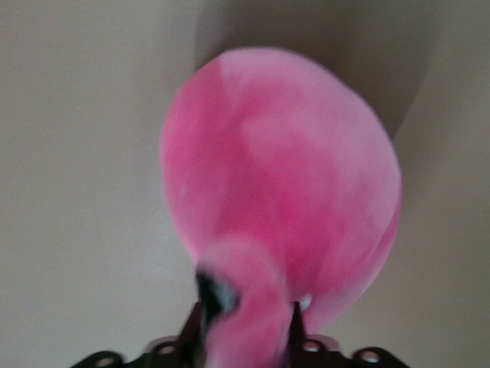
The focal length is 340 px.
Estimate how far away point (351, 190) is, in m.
0.177
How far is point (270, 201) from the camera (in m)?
0.157
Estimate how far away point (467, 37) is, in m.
0.233
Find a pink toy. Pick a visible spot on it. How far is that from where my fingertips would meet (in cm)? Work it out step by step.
Where the fingertips would meet: at (246, 319), depth ≈ 16.4 cm
Pink toy: at (280, 170), depth ≈ 16.1 cm
Forward = object depth - fingertip depth = 16.1 - 16.4 = -0.3 cm
Right of the fingertips ≈ 1.7 cm
Down from the fingertips ≈ -7.3 cm
Distance = sqrt(forward^2 + right^2 + down^2) = sqrt((-0.3)^2 + 1.7^2 + (-7.3)^2) = 7.5 cm
